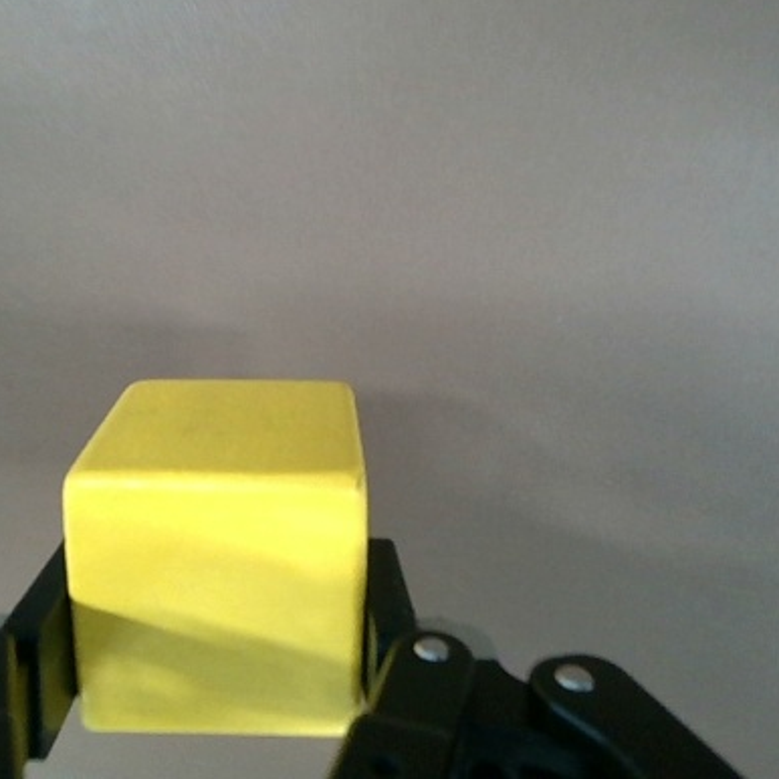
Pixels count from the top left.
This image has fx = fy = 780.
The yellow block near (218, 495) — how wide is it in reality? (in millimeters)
48 millimeters
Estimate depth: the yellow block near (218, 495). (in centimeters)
12.1 centimeters
